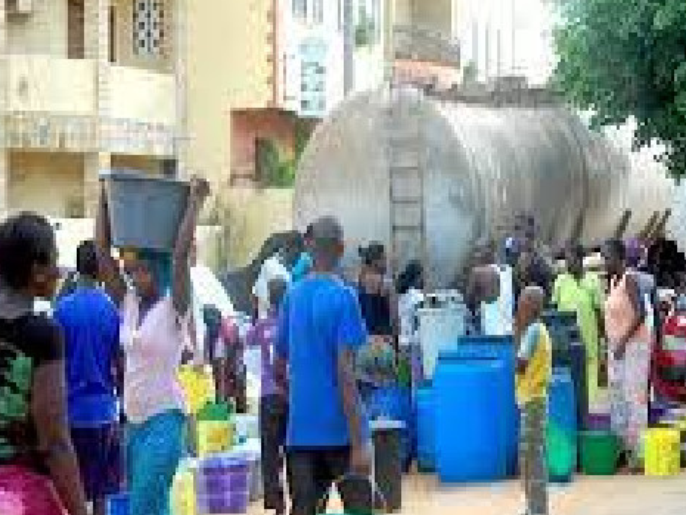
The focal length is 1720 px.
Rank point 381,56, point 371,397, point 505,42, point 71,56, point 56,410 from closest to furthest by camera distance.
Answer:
point 56,410, point 371,397, point 71,56, point 381,56, point 505,42

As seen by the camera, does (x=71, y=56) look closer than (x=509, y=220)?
No

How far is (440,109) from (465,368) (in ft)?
20.0

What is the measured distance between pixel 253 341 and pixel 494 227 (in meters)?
3.68

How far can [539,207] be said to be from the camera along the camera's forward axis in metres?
21.4

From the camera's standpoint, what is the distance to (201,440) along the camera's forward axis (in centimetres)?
1225

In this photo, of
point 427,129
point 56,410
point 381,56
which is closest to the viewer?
point 56,410

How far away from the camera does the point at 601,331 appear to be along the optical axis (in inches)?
635

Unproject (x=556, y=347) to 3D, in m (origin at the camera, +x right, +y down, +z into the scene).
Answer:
(1.63, 0.69, 13.09)

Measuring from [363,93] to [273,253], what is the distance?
7.81 ft

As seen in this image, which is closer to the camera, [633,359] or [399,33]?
[633,359]

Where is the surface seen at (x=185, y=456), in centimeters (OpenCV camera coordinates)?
(-106, 134, 1155)

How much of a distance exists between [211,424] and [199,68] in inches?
917

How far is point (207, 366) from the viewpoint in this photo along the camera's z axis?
47.5 ft

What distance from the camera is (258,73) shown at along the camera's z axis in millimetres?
34553

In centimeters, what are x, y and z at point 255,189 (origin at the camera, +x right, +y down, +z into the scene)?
(-169, -132, 3332)

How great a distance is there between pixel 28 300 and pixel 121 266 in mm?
2560

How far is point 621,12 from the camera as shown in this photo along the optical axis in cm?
1924

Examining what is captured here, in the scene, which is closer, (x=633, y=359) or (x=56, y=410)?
(x=56, y=410)

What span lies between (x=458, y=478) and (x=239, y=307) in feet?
32.1

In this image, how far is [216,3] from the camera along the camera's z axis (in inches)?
1363

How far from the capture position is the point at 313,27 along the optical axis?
36.3 m

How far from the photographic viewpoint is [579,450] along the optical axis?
13.3 metres
